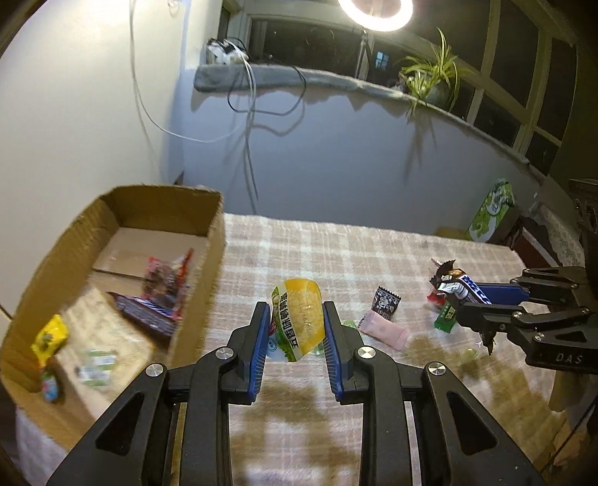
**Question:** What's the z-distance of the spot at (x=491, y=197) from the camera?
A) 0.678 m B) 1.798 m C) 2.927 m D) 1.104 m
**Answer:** A

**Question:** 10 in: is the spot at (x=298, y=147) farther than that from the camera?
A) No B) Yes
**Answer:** B

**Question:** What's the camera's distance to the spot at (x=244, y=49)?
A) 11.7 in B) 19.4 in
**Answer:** B

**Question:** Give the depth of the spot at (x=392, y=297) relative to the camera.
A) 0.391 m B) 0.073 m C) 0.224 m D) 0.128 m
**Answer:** C

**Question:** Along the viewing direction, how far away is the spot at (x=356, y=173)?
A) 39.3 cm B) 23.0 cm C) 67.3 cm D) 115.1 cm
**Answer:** C

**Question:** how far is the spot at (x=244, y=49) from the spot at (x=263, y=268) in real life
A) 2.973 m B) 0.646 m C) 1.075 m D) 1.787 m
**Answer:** B

